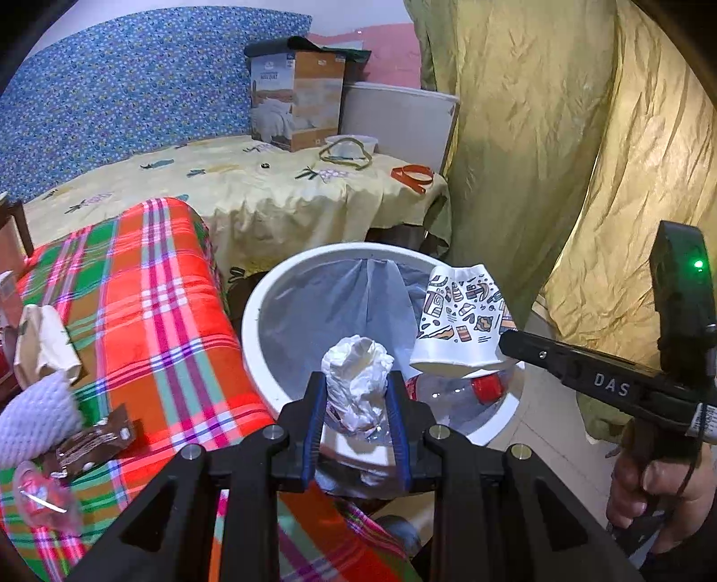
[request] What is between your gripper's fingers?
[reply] A crumpled white tissue
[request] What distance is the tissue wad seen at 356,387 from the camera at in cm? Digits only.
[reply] 12.5
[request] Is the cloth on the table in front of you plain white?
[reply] No, it has a colorful plaid pattern.
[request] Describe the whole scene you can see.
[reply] You are in a room with a plaid-covered table on the left that has some litter on it, and a round white bin with a grey liner beside it. Your gripper holds a crumpled white tissue in front of the bin, while a second hand-held gripper marked DAS holds a printed paper cup over it from the right. Behind them are a surface with a cream cover and a box on it, a blue patterned panel and gold-green curtains.
